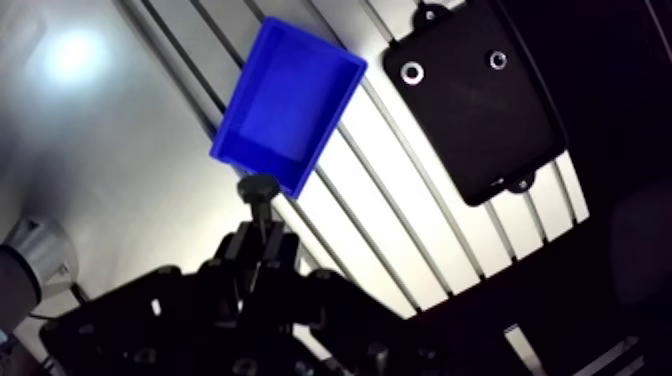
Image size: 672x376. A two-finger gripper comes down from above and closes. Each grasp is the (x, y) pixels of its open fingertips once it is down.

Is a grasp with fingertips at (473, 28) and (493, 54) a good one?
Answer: No

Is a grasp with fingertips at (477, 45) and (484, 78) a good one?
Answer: No

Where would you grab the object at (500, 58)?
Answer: [[492, 77], [495, 42]]

